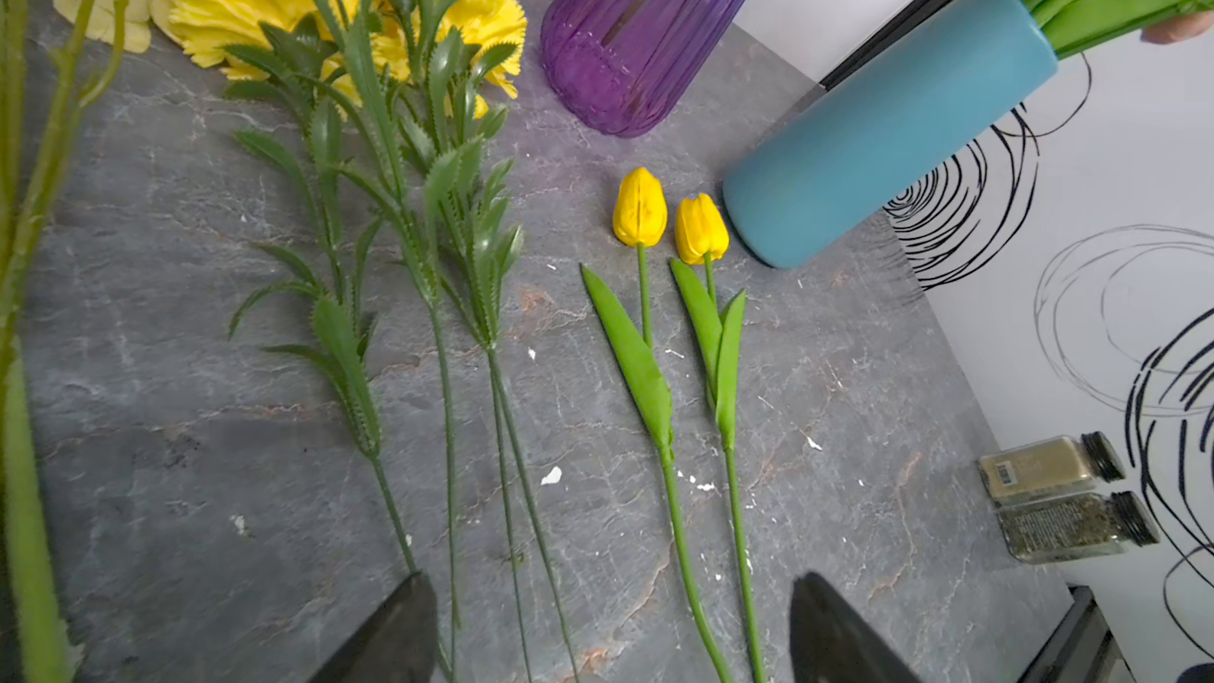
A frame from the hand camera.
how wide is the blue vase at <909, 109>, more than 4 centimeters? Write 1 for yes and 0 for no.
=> 1
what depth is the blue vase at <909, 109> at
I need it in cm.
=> The blue vase at <909, 109> sits about 33.5 centimeters away.
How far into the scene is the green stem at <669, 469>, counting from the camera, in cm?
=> The green stem at <669, 469> sits about 26.0 centimeters away.
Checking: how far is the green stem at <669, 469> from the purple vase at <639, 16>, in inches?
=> Around 9.7 inches.
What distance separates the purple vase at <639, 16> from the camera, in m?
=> Roughly 0.310 meters from the viewpoint.
